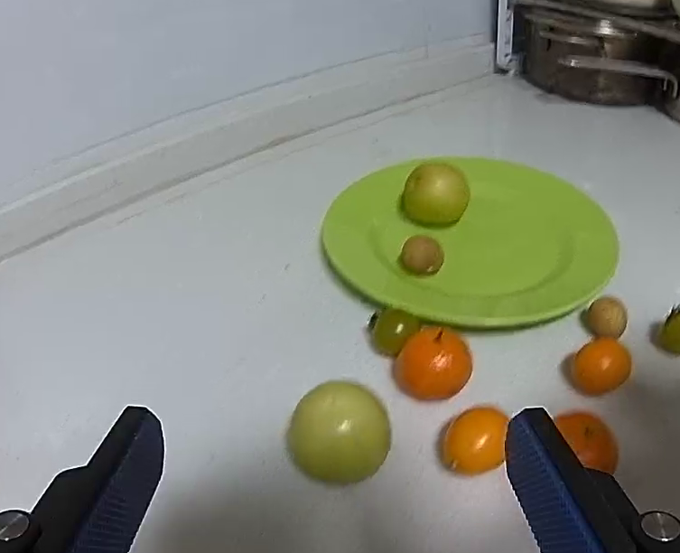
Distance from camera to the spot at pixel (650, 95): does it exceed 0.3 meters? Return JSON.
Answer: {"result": true}
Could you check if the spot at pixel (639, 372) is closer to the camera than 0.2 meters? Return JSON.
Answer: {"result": false}
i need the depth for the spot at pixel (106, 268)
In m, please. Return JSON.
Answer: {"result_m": 0.417}
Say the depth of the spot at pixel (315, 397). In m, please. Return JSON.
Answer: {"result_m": 0.249}
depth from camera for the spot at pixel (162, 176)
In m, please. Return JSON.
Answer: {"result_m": 0.509}
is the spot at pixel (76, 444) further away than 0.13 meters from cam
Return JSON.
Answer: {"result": true}
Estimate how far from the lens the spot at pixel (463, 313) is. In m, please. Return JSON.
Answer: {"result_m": 0.324}
